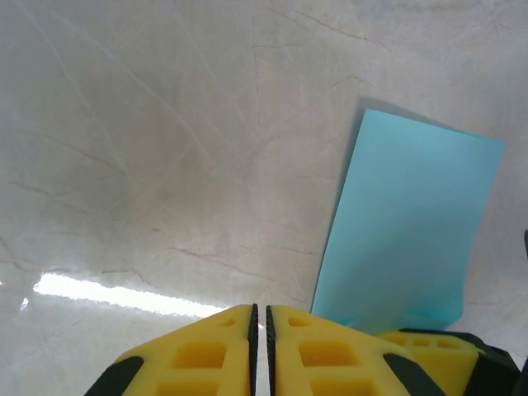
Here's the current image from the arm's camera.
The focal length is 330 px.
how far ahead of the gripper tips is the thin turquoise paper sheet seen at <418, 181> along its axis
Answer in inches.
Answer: 3.0 inches or so.
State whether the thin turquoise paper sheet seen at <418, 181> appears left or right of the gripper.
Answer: That's right.
